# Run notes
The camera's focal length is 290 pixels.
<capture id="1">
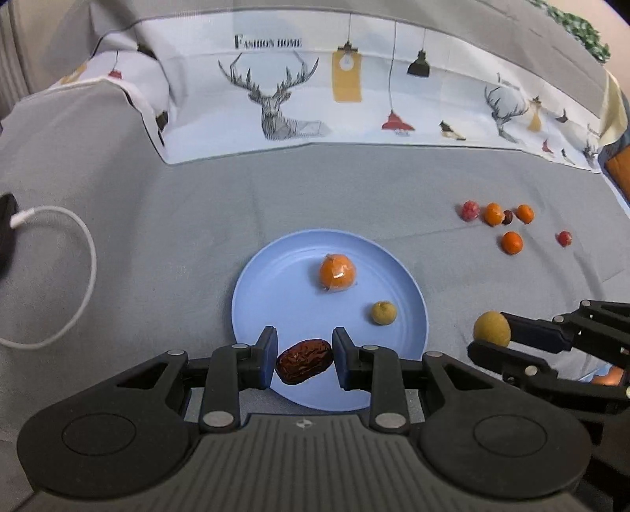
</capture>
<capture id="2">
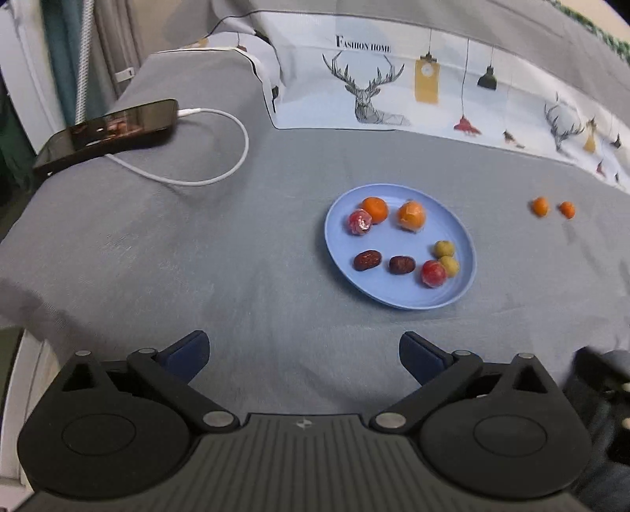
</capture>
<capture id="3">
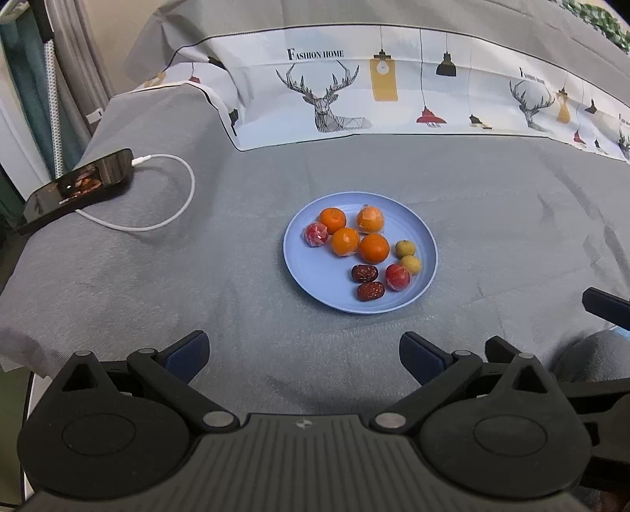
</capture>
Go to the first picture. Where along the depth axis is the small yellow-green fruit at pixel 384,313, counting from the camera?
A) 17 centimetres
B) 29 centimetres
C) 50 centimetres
B)
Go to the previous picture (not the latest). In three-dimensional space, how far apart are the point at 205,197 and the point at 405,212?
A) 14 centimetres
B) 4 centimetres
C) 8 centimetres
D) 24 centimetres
D)
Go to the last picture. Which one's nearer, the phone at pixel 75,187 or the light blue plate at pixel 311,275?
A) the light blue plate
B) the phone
B)
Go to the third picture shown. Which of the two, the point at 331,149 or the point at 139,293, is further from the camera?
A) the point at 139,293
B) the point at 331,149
B)
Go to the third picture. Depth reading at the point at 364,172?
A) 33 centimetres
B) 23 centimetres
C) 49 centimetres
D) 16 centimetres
C)
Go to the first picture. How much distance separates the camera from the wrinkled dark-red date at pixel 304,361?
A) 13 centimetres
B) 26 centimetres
A)
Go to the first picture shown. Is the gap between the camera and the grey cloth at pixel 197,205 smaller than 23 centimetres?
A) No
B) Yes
A)
